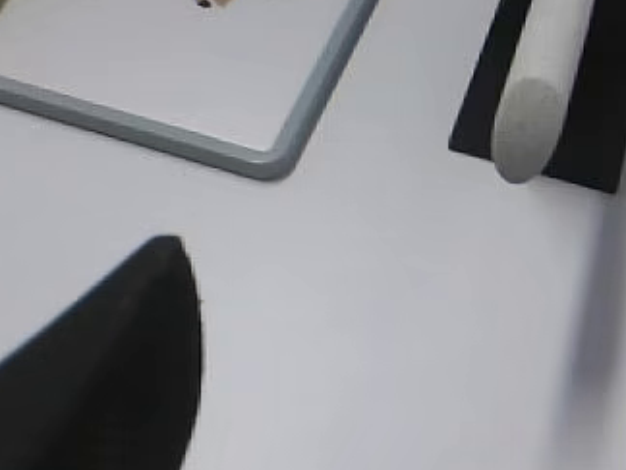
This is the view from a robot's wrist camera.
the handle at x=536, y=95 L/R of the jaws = right
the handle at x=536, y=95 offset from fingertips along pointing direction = 0.143 meters
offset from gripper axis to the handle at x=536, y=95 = right: 0.029 meters; down: 0.033 meters
